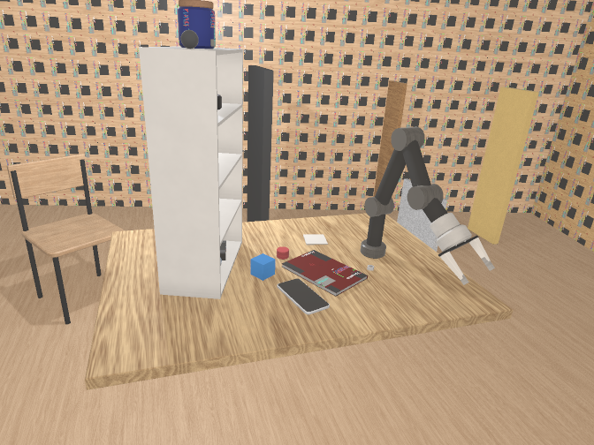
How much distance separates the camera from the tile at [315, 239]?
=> The tile at [315, 239] sits 4.8 feet from the camera.
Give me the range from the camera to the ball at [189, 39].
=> The ball at [189, 39] is at a depth of 3.0 feet.
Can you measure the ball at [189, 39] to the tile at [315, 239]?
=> The real-world distance between the ball at [189, 39] and the tile at [315, 239] is approximately 2.5 feet.
